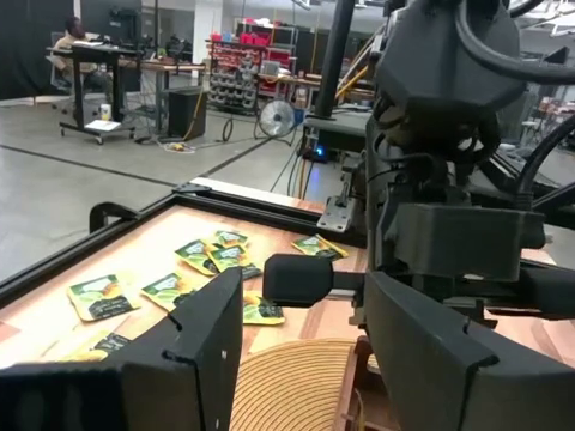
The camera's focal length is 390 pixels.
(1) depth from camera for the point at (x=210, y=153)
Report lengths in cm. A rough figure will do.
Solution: 432
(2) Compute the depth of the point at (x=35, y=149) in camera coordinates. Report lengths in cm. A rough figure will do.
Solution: 369
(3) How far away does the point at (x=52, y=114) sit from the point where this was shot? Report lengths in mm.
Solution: 5023
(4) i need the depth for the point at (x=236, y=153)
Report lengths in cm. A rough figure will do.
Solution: 448
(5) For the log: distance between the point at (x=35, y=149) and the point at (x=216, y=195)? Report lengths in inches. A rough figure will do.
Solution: 148
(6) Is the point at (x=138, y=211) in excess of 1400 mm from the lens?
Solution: Nope
